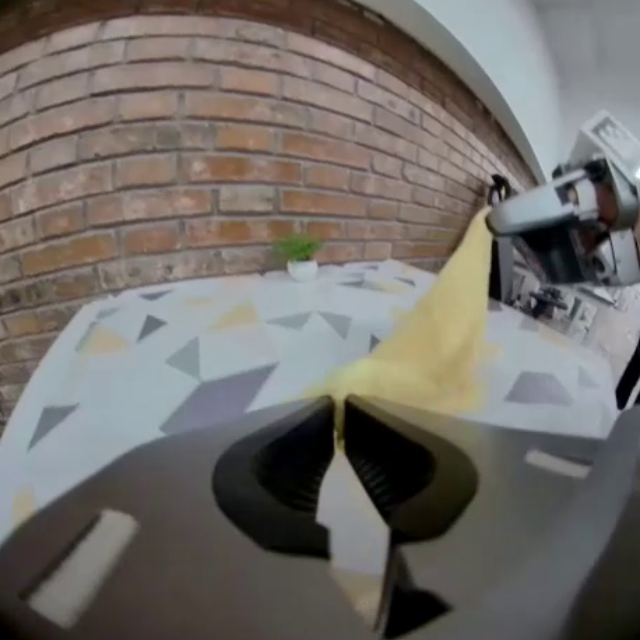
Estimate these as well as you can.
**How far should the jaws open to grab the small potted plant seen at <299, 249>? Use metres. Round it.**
approx. 0.07 m

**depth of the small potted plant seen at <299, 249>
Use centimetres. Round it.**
approx. 39 cm

